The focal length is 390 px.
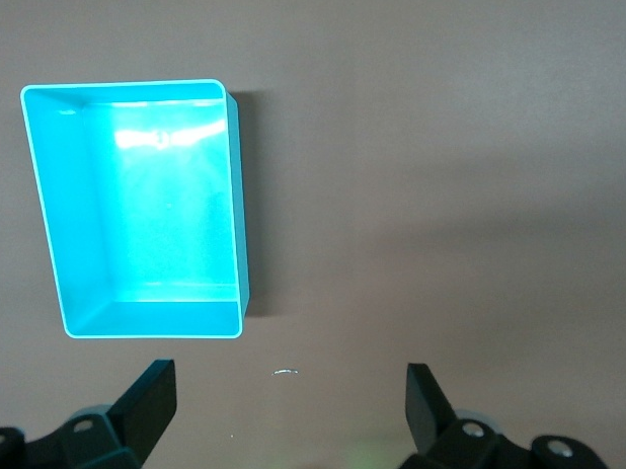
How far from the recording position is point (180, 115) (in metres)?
0.552

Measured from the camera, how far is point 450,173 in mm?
558

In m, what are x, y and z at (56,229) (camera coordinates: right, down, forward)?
(-0.333, -0.006, 0.507)

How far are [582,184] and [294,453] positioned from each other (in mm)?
629

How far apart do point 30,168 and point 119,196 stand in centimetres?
13.4

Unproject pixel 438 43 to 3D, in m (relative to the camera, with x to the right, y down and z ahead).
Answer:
(0.166, -0.255, 0.519)

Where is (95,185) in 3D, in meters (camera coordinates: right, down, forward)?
(-0.321, -0.072, 0.579)

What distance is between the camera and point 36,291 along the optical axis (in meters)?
0.622

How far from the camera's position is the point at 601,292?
0.591m

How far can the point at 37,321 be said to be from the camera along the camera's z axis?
0.634m

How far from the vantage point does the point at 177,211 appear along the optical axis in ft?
1.917

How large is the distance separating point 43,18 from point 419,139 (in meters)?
0.536

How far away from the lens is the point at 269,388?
649 mm

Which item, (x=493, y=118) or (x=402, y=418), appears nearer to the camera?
(x=493, y=118)

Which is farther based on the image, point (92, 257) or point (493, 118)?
point (92, 257)

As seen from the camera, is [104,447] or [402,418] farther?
[402,418]

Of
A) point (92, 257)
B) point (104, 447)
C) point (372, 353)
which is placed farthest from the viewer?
point (372, 353)

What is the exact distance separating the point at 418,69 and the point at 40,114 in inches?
19.16

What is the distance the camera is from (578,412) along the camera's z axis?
25.21 inches

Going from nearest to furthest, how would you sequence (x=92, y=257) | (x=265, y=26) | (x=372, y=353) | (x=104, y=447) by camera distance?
(x=104, y=447) < (x=265, y=26) < (x=92, y=257) < (x=372, y=353)

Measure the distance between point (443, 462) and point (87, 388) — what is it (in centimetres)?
73.5

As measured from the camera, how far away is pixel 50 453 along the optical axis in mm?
100

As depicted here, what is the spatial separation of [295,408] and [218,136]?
456 millimetres
